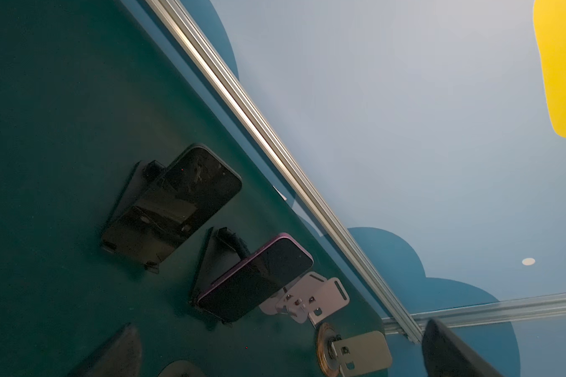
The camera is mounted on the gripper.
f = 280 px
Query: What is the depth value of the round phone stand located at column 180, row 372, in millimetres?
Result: around 325 millimetres
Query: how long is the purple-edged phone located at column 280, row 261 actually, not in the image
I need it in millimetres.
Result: around 143 millimetres
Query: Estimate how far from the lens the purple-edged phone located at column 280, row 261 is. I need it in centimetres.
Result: around 33.9 centimetres
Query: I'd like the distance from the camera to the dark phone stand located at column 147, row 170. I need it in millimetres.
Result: around 369 millimetres
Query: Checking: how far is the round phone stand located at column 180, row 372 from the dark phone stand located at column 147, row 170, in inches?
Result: around 9.1 inches
